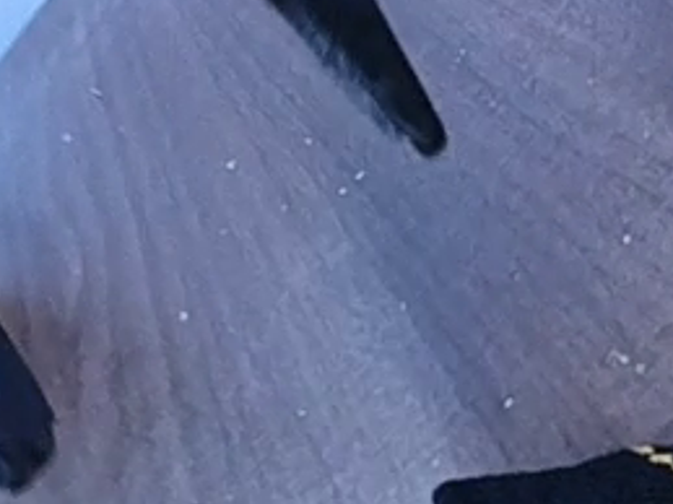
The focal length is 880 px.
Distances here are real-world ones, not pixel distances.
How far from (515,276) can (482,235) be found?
1.5cm

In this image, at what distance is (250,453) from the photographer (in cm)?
19.5

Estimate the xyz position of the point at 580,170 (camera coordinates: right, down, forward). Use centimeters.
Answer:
(4.7, -1.7, 16.8)

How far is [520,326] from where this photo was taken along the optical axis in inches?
6.30

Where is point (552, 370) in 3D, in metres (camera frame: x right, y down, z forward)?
(0.038, 0.020, 0.150)

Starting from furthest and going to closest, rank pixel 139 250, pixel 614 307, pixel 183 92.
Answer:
pixel 183 92
pixel 139 250
pixel 614 307

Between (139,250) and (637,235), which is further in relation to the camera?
(139,250)

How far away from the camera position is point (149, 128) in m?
0.314

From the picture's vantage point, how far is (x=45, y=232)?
342mm

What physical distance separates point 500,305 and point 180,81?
0.616 ft

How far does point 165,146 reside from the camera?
0.980 ft

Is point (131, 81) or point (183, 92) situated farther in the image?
point (131, 81)

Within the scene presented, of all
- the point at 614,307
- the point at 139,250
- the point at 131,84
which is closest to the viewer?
the point at 614,307

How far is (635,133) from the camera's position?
0.534 feet

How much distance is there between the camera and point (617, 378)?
141 millimetres

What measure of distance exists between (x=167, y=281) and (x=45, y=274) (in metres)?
0.091

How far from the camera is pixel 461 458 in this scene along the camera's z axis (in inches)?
6.10

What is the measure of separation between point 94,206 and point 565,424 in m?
0.219

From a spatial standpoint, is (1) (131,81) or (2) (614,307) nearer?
(2) (614,307)

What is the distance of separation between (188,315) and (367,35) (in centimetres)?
15.2

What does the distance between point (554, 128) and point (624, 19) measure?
3.0 centimetres

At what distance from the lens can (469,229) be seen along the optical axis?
0.593 feet

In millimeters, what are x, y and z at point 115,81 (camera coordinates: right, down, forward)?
(-93, -73, 363)
